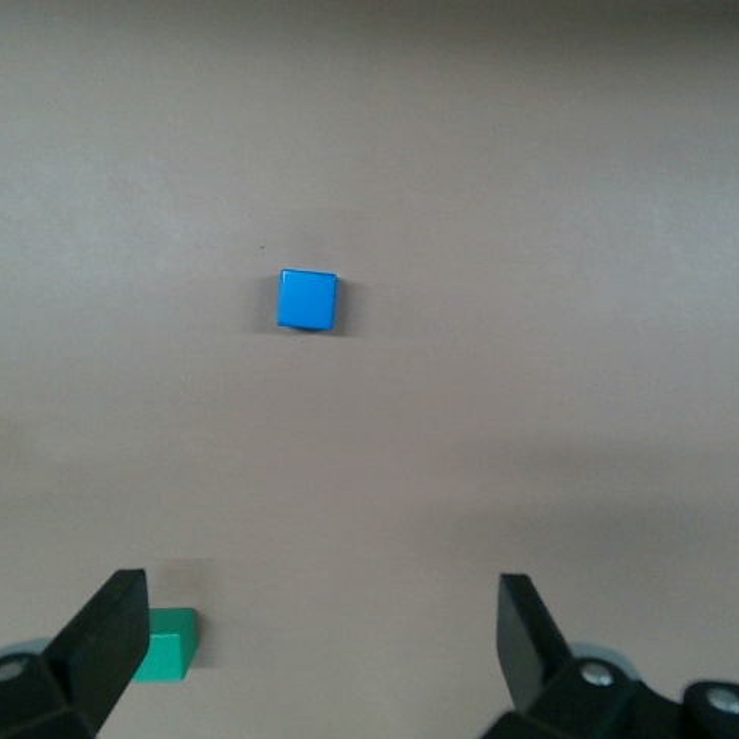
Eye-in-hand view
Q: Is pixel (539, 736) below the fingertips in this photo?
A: yes
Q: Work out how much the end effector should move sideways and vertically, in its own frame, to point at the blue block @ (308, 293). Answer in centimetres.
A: 3.9 left and 8.6 up
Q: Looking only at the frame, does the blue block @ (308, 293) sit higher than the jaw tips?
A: yes
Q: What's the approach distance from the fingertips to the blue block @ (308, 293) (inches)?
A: 14.8
